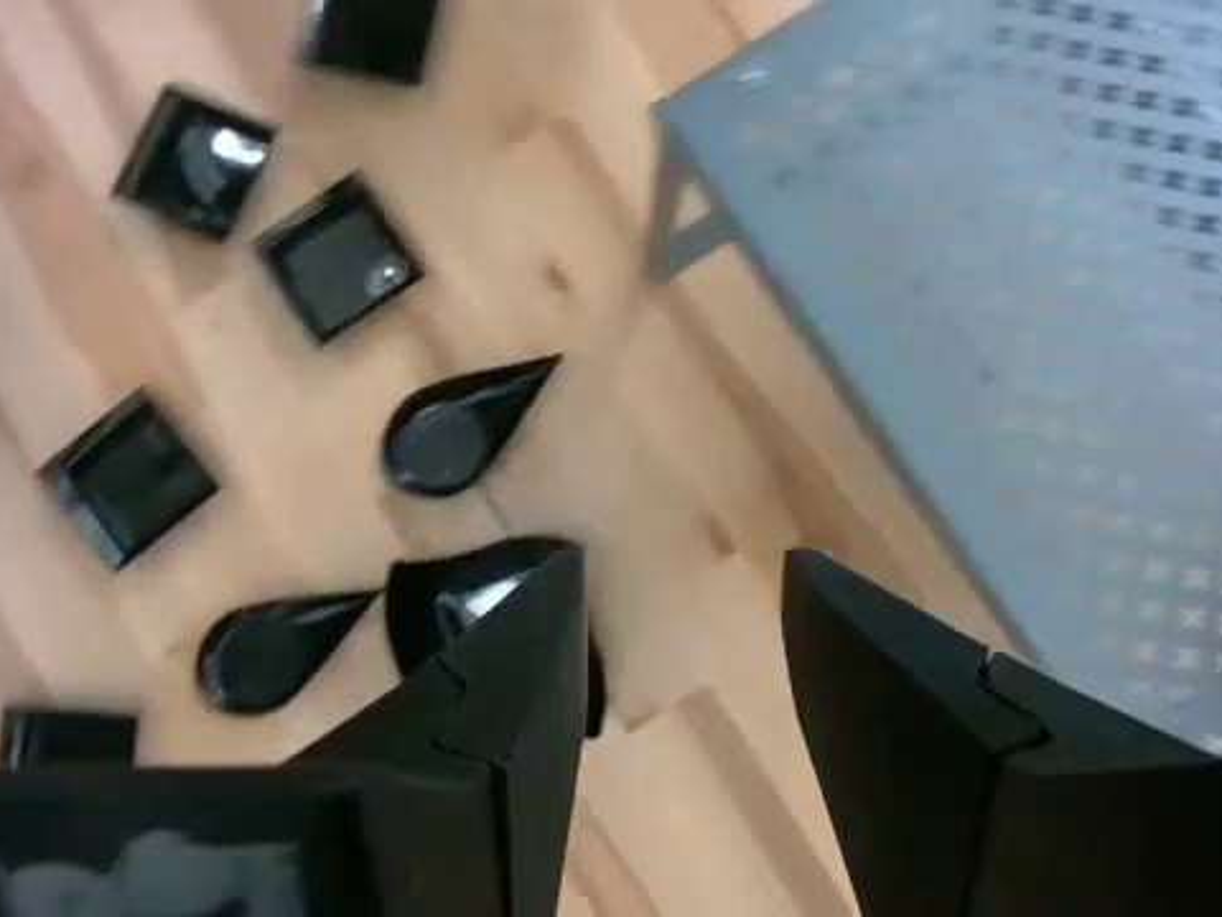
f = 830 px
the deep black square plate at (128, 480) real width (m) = 0.065
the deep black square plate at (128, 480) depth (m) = 0.385
